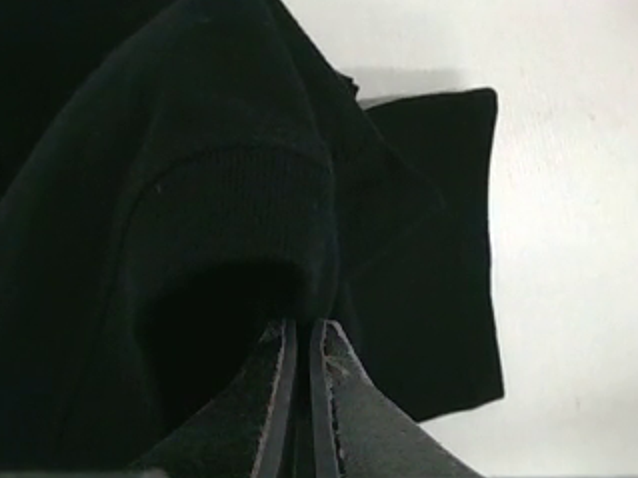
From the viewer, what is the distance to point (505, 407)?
1.508ft

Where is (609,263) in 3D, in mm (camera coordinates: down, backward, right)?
(15, -482, 178)

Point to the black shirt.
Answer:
(129, 215)

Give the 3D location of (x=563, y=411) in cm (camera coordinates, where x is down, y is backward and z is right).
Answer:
(10.4, -47.5, 14.8)

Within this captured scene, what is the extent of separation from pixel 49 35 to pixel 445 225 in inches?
8.76

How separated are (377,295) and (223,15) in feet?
0.82

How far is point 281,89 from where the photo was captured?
0.559 ft

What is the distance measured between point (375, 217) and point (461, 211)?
0.06 m

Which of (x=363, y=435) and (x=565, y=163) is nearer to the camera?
(x=363, y=435)

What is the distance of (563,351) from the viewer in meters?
0.47

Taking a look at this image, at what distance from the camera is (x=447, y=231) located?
43.2 centimetres

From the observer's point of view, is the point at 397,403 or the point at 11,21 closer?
the point at 11,21

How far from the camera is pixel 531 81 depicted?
1.491 ft

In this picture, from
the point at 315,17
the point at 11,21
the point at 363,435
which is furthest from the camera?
the point at 315,17

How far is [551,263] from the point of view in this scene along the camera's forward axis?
46.6cm

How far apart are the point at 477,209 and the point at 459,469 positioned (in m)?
0.37

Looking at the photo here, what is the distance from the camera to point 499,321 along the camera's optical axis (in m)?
0.46

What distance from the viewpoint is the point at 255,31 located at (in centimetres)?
18.4
